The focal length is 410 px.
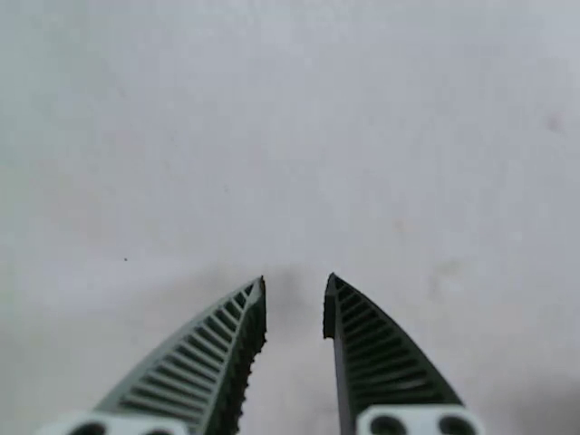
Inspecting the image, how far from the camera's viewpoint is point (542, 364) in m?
0.143

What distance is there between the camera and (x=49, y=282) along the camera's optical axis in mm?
129

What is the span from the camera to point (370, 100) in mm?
129

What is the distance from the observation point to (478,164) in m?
0.134

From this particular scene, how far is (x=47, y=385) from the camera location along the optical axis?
5.24 inches

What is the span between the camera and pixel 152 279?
131 millimetres

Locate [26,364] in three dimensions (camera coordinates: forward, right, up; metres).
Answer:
(0.132, -0.085, -0.047)

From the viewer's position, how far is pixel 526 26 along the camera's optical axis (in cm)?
13.0

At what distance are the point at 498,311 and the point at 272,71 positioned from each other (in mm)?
109

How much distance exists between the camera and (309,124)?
0.423 feet

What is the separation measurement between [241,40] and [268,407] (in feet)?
0.390

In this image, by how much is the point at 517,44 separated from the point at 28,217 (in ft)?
0.534

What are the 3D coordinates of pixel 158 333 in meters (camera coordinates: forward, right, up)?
(0.133, -0.043, -0.037)

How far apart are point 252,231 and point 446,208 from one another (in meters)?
0.064

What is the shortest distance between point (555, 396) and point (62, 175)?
0.182 metres

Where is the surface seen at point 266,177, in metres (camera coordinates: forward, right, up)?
(0.130, -0.007, 0.013)

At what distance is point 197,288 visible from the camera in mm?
132

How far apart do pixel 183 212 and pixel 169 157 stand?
18 mm
